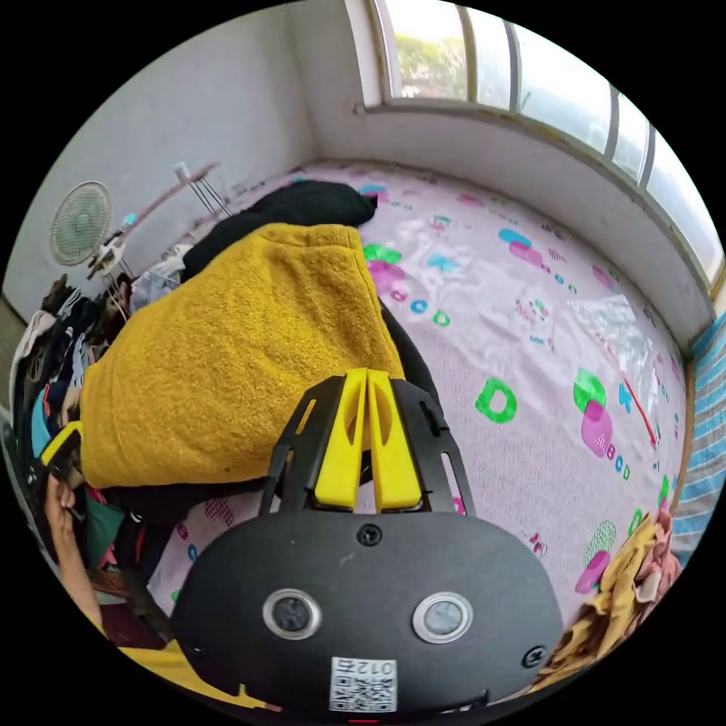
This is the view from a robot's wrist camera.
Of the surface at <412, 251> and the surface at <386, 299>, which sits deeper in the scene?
the surface at <412, 251>

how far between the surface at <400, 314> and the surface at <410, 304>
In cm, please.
3.8 centimeters

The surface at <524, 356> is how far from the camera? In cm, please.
36.8 centimeters

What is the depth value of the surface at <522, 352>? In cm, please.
37.3 centimeters

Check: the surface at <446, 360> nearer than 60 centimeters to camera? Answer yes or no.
yes

